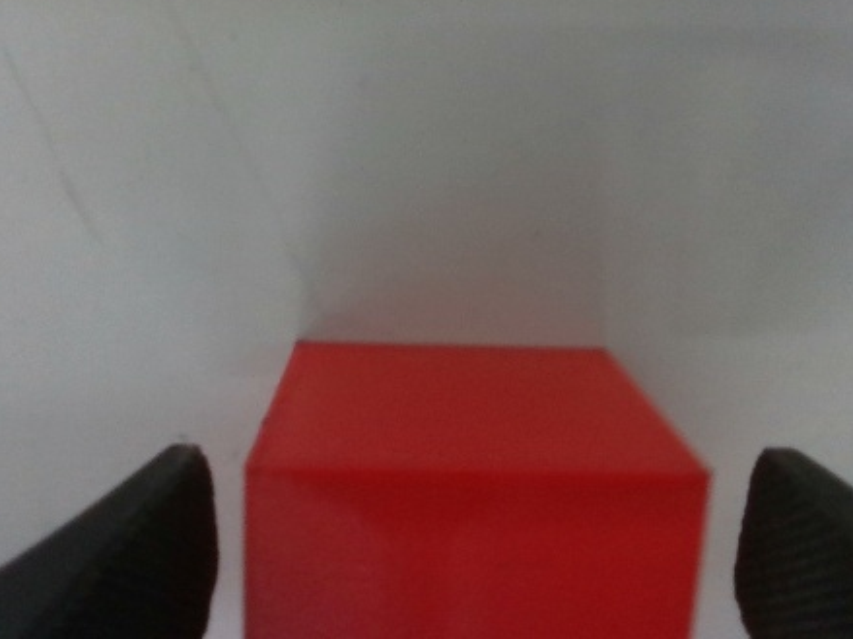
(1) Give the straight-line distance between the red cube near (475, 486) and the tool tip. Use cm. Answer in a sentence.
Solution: The Euclidean distance from the gripper fingertips to the red cube near (475, 486) is 2.3 centimeters.
